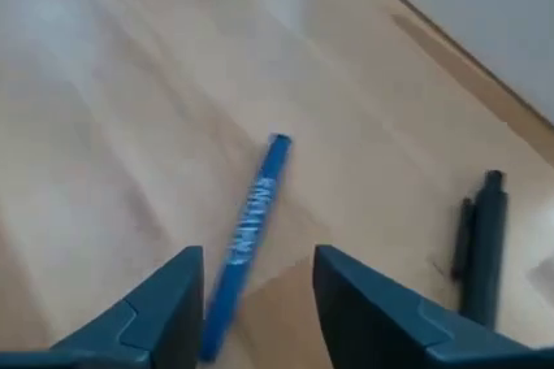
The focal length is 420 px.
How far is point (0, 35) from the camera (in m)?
0.173
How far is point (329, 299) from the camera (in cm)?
9.3
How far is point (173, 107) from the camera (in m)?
0.160
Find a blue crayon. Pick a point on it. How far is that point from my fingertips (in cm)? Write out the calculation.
Where the fingertips would meet: at (265, 263), depth ≈ 10.9 cm
Blue crayon: at (249, 233), depth ≈ 13.2 cm
Forward = object depth − fingertip depth = 13.2 − 10.9 = 2.3 cm
Right of the fingertips ≈ -0.3 cm
Down from the fingertips ≈ -0.5 cm
Straight-line distance = √(forward² + right² + down²) = √(2.3² + (-0.3)² + (-0.5)²) = 2.4 cm
